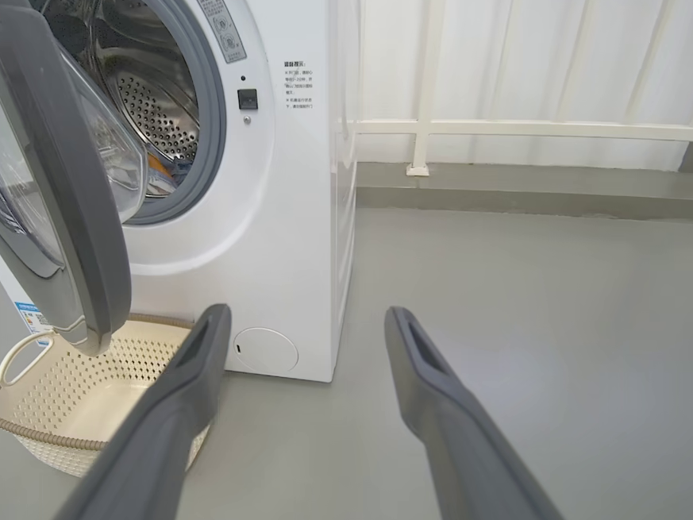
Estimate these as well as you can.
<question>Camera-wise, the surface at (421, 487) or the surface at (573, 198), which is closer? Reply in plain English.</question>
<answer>Between the surface at (421, 487) and the surface at (573, 198), the one closer to the camera is the surface at (421, 487).</answer>
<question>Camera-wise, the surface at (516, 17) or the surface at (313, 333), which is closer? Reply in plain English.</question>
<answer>Between the surface at (516, 17) and the surface at (313, 333), the one closer to the camera is the surface at (313, 333).</answer>
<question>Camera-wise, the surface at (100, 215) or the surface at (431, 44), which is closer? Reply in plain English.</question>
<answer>Between the surface at (100, 215) and the surface at (431, 44), the one closer to the camera is the surface at (100, 215).</answer>
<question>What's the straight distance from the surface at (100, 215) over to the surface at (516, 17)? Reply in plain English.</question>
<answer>The distance from the surface at (100, 215) to the surface at (516, 17) is 46.5in.</answer>
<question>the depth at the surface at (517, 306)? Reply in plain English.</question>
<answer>The surface at (517, 306) sits 32.2in from the camera.</answer>
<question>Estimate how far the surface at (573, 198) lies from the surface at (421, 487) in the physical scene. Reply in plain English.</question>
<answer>Measured point to point, the surface at (421, 487) and the surface at (573, 198) are 38.5in apart.</answer>
